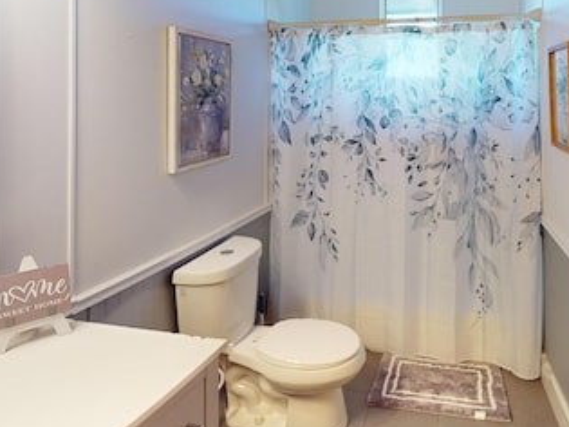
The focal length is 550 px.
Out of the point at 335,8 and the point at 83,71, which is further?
the point at 335,8

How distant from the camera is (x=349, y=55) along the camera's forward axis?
2.89 meters

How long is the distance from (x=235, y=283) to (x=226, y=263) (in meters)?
0.09

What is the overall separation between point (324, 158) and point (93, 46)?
1494mm

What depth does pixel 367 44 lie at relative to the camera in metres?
2.86

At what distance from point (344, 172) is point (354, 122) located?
28 centimetres

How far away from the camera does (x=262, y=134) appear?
118 inches

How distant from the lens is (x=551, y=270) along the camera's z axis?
2.47m

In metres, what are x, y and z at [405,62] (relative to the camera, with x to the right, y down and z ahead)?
(0.63, -0.78, 2.79)

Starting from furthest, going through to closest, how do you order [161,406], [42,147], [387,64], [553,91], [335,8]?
[335,8] > [387,64] > [553,91] > [42,147] > [161,406]

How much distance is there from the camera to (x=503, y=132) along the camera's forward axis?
264cm

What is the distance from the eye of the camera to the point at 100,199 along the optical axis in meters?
1.82

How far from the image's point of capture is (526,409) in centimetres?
240

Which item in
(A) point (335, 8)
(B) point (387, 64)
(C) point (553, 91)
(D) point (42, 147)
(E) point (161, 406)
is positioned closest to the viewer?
(E) point (161, 406)

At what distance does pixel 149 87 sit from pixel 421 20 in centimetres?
146

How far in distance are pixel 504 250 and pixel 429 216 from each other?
0.43m

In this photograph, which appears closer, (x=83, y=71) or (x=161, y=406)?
(x=161, y=406)

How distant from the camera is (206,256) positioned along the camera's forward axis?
2.29 metres

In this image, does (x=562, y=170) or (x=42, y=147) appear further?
(x=562, y=170)

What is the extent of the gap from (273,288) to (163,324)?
1.06 m

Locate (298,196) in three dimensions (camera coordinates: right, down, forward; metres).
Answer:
(0.09, -0.09, 3.05)

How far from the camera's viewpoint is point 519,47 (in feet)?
8.48

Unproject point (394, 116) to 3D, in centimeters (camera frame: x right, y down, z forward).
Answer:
(59, -51, 284)
